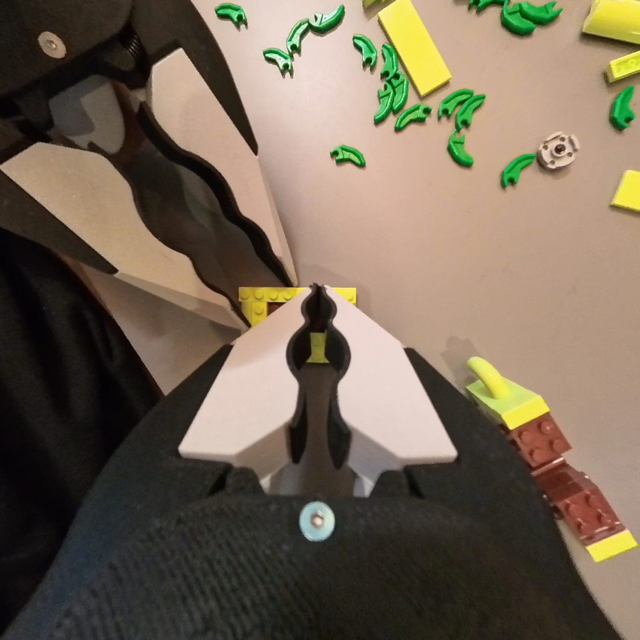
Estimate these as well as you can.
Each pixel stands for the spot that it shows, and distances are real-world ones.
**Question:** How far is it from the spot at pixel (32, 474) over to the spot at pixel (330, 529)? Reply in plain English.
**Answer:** Measured in 3D, the distance from the spot at pixel (32, 474) to the spot at pixel (330, 529) is 17.6 cm.

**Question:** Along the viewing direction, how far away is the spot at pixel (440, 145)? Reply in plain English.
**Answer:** In camera coordinates, the spot at pixel (440, 145) has a depth of 15.1 cm.

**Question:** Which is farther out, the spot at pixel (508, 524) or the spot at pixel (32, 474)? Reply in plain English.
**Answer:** Given the spot at pixel (508, 524) and the spot at pixel (32, 474), the farther one from the lens is the spot at pixel (32, 474).

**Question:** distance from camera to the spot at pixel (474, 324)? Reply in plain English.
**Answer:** The camera is separated from the spot at pixel (474, 324) by 15.3 cm.

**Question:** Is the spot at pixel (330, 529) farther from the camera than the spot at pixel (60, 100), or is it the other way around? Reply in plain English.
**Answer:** Checking the spot at pixel (330, 529) against the spot at pixel (60, 100), the farther from the camera turns out to be the spot at pixel (60, 100).

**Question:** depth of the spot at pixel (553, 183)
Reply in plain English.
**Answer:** The spot at pixel (553, 183) is at a depth of 14.5 cm.

